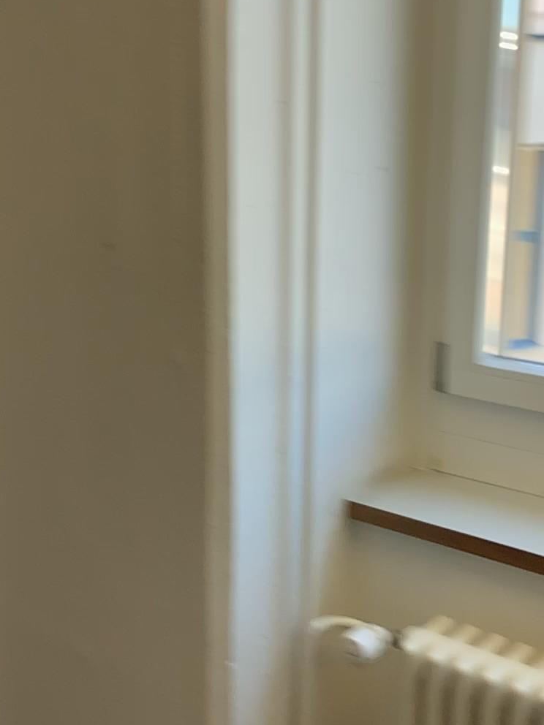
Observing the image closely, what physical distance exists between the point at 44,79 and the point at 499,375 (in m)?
0.89

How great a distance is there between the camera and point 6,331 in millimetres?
1879

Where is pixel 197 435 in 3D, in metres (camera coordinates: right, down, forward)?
(-0.11, 0.11, 1.71)

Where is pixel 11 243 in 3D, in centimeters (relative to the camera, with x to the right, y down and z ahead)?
(-41, -19, 183)

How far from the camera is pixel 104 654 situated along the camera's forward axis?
1904 millimetres

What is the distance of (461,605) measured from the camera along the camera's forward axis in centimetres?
189

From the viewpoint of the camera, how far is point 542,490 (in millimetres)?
1982

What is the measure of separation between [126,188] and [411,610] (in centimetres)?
84

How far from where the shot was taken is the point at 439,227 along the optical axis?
2016 millimetres

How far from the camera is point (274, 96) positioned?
1.71 metres

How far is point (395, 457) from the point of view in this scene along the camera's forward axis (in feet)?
7.05

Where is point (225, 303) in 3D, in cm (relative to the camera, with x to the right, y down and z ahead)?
(-7, -8, 169)

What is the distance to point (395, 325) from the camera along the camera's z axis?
2.08 metres

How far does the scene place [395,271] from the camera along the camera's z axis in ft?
6.74
